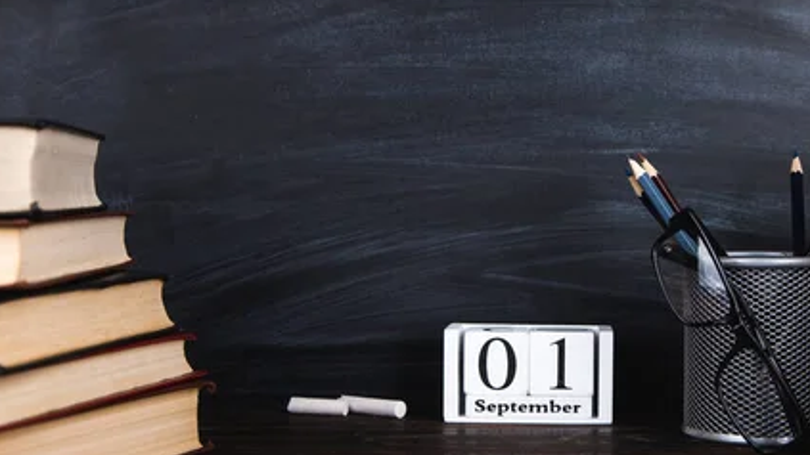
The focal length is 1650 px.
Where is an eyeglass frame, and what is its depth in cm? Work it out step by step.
Pixel: (740, 345)
Opposite edges: (673, 216), (795, 450)
Apparent size = √((795 - 673)² + (450 - 216)²) = 264 px
Physical size ≈ 14.1 cm
Depth = focal length · physical size / apparent size = 1650 · 14.1 / 264 = 88.1 cm
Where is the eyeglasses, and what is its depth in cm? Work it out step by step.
Pixel: (730, 312)
Opposite edges: (669, 222), (791, 448)
Apparent size = √((791 - 669)² + (448 - 222)²) = 257 px
Physical size ≈ 13.9 cm
Depth = focal length · physical size / apparent size = 1650 · 13.9 / 257 = 89.2 cm
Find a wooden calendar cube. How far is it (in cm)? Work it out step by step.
Pixel: (529, 373)
Opposite edges: (445, 371), (611, 375)
Apparent size = √((611 - 445)² + (375 - 371)²) = 166 px
Physical size ≈ 9.5 cm
Depth = focal length · physical size / apparent size = 1650 · 9.5 / 166 = 94.4 cm
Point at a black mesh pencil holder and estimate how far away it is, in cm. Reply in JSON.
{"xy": [791, 341], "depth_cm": 88.9}
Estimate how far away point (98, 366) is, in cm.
82.2
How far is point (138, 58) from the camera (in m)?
1.021
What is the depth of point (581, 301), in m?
1.018
